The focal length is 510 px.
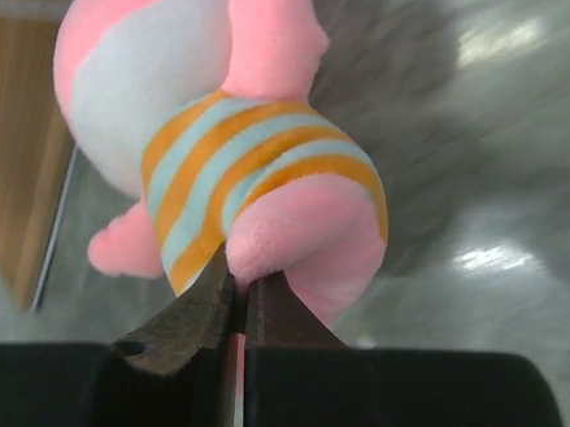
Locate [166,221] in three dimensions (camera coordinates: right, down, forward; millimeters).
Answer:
(-37, 2, 161)

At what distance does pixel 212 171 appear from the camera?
0.14 metres

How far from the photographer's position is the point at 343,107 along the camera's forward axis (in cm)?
21.6

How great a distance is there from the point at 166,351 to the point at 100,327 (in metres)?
0.35

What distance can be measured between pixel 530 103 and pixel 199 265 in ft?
0.40

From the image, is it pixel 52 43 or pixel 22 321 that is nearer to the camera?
pixel 52 43

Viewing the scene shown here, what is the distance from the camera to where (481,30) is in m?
0.18

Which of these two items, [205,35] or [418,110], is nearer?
[205,35]

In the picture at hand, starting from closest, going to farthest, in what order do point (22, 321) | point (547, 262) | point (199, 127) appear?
1. point (199, 127)
2. point (547, 262)
3. point (22, 321)

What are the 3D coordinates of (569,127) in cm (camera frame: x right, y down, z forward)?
(9.1, -2.8, 16.5)

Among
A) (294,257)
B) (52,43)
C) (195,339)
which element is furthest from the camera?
(52,43)

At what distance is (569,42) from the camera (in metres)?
0.16

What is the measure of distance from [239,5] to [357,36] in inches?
2.77

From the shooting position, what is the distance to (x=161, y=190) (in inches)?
6.36

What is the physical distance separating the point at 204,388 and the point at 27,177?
1.308 feet

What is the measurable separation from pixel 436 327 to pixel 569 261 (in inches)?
2.27

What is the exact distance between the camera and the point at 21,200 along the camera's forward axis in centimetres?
41.2

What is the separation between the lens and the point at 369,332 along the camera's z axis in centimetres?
23.1

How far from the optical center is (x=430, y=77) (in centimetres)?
19.0

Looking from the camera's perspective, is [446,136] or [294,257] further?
[446,136]

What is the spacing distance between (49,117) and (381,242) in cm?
29.7

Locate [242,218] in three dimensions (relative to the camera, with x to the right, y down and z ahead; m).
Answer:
(-0.010, 0.001, 0.123)

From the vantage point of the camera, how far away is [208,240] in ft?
0.47
